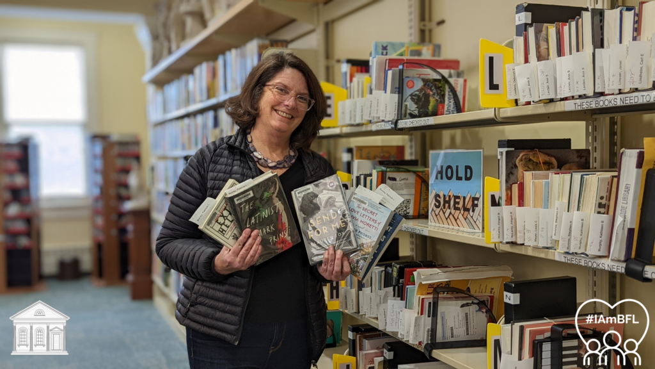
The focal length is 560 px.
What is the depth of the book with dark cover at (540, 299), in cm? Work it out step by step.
Edges: (503, 302), (576, 296)
Real size ≈ 21.6 cm
Size in pixels = √((576 − 503)² + (302 − 296)²) = 73 px
Distance = focal length × real size ÷ size in pixels = 560 × 21.6 ÷ 73 = 165.7 cm
